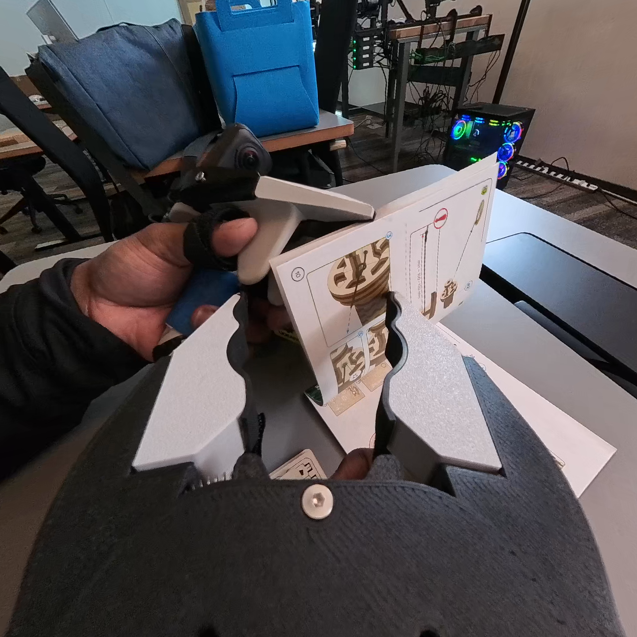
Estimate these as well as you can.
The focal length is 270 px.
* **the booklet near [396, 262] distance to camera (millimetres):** 140
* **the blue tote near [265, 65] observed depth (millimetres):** 720
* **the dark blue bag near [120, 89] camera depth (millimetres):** 673
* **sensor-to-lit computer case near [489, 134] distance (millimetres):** 1875
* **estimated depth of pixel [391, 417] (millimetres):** 71
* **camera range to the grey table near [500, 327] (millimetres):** 244
